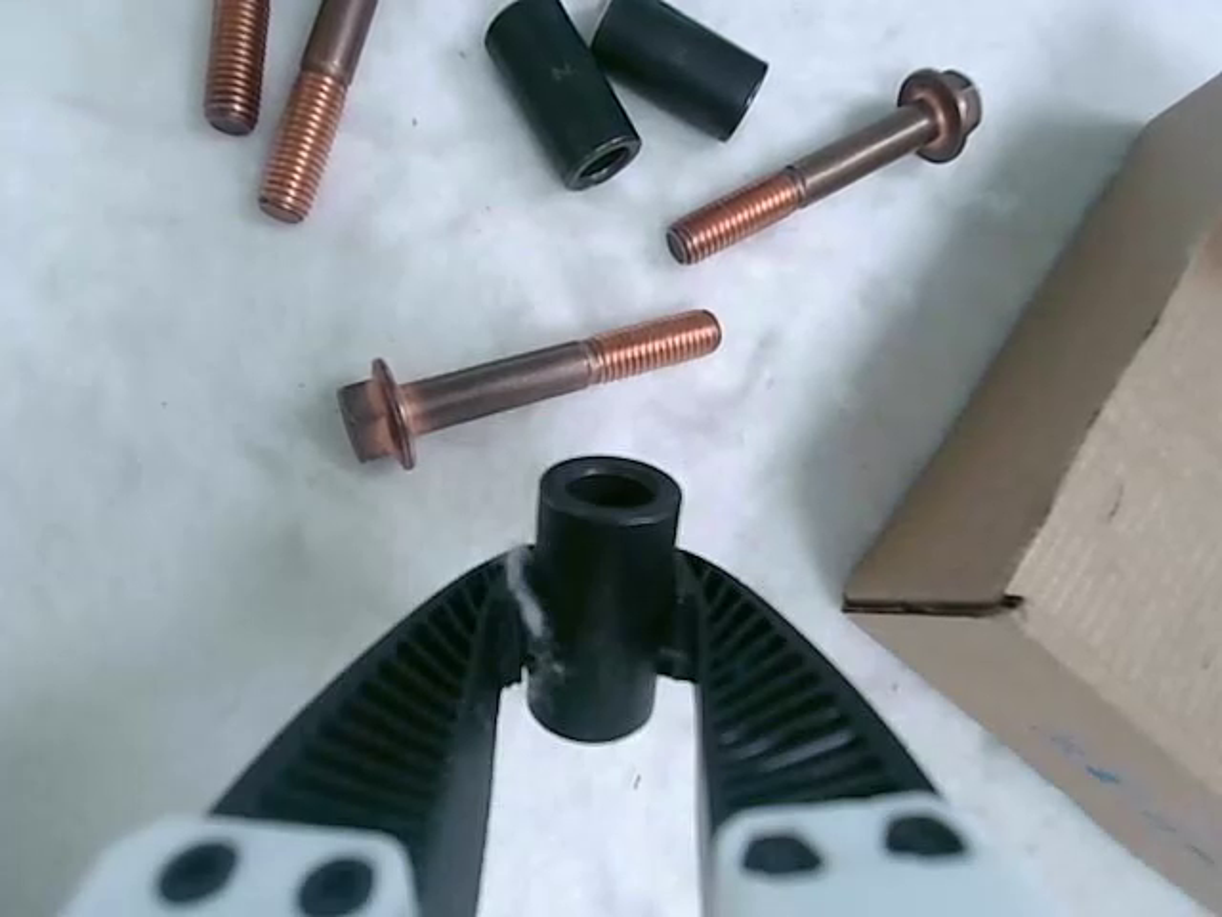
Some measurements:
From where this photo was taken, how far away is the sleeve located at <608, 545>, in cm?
Depth: 11.0 cm.
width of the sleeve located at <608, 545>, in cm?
I'd put it at 2.3 cm.
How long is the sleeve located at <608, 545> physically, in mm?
Roughly 41 mm at its longest.
